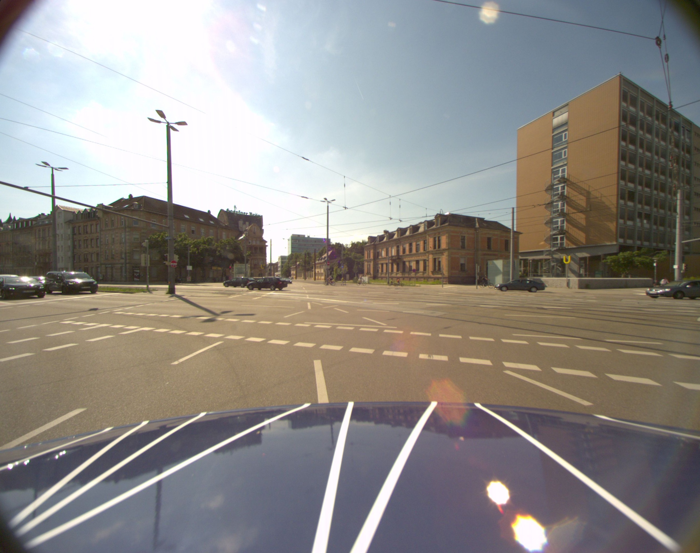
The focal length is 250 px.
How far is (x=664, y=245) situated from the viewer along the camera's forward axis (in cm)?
5310

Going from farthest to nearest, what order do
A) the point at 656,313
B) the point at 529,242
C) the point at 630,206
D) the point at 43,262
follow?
the point at 43,262
the point at 529,242
the point at 630,206
the point at 656,313

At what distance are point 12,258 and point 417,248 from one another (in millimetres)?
118715

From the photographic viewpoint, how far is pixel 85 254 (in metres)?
58.5

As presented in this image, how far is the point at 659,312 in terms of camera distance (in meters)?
11.2

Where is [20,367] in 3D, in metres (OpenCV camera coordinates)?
(-6.30, 1.69, 4.69)

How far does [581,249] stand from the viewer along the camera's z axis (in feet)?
163

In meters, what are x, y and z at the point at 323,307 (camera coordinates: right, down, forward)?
(-1.44, 1.48, 12.85)

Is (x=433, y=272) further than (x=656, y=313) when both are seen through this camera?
Yes

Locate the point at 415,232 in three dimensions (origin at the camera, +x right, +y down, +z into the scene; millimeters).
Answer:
(14663, -10762, 56529)

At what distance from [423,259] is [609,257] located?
31.7m

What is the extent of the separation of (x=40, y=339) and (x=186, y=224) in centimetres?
6514

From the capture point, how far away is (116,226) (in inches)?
2099

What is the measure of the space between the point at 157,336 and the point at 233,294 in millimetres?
14333

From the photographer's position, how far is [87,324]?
8882 mm

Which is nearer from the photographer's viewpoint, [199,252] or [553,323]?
[553,323]

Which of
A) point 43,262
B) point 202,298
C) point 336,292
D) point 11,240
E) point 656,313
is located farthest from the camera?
point 11,240

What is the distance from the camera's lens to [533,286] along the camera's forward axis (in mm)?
26517

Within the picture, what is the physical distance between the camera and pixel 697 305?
1382 centimetres

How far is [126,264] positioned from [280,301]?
54.8m

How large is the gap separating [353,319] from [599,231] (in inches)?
2412

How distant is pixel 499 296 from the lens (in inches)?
760

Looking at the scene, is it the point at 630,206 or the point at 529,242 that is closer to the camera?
the point at 630,206
